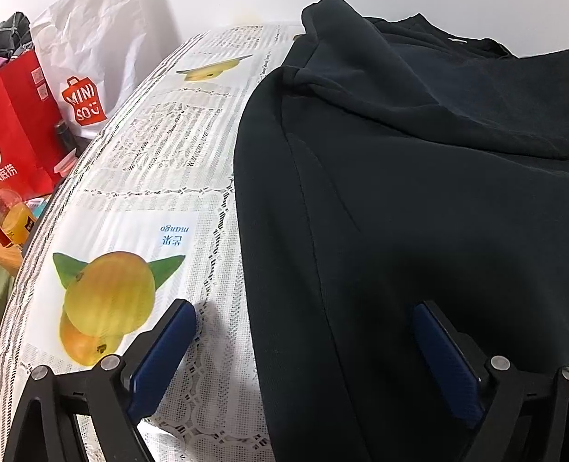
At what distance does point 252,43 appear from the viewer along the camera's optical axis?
0.992 ft

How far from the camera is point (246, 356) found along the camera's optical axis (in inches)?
4.02

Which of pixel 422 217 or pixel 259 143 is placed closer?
pixel 422 217

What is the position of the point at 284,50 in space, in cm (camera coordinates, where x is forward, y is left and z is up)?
(28.2, 0.3, 20.8)

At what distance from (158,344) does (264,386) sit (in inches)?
1.48

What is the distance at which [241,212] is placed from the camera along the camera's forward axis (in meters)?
0.12

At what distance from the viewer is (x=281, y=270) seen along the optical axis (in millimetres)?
107

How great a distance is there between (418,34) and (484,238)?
1.158ft

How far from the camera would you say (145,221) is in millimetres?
138

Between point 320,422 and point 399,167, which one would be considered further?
point 399,167

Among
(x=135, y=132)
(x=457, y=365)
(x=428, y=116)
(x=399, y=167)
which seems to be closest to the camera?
(x=457, y=365)

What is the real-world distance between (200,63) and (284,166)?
22.4 cm

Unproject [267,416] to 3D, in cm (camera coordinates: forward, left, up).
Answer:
(7.9, 0.6, -6.0)

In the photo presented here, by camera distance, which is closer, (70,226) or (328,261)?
(328,261)

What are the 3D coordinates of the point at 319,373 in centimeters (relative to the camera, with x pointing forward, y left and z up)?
(8.6, -1.1, -4.8)

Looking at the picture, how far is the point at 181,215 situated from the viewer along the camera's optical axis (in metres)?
0.14

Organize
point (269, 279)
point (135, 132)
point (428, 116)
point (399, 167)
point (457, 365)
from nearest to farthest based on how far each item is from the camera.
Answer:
point (457, 365)
point (269, 279)
point (399, 167)
point (428, 116)
point (135, 132)

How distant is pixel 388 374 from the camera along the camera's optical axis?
88 millimetres

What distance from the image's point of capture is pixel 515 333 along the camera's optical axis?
84mm

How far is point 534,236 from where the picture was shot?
10.5cm

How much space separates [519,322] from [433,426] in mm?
57

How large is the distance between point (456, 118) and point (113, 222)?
223mm

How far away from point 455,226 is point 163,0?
0.54 metres
